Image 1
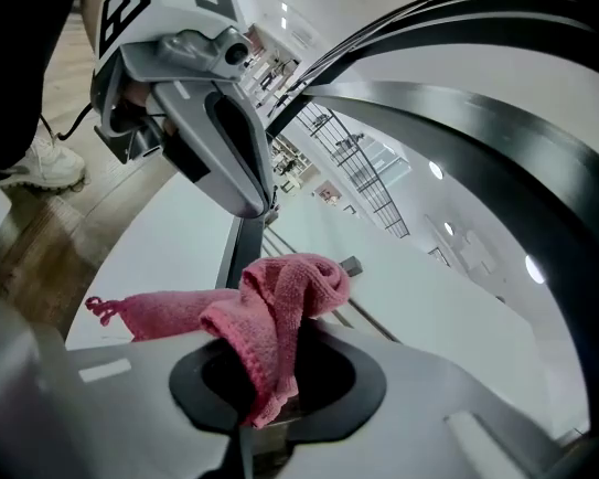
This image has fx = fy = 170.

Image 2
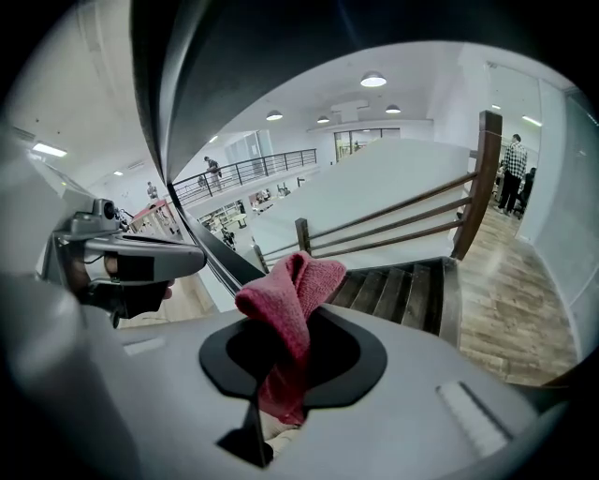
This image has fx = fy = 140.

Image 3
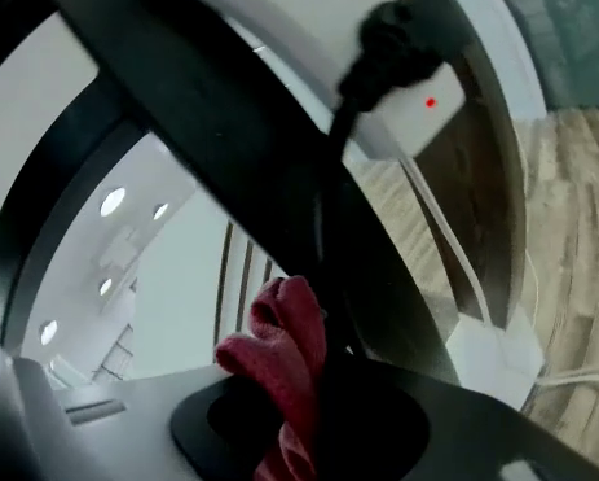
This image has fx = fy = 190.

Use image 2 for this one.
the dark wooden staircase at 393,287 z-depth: 3.8 ft
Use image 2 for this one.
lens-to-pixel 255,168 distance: 18.0 ft
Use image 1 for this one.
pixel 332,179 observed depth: 15.7 ft
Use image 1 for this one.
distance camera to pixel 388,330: 3.7 ft
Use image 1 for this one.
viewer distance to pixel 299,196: 10.9 ft
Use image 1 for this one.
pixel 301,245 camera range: 8.0 ft
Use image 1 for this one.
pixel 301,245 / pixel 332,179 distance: 10.4 ft
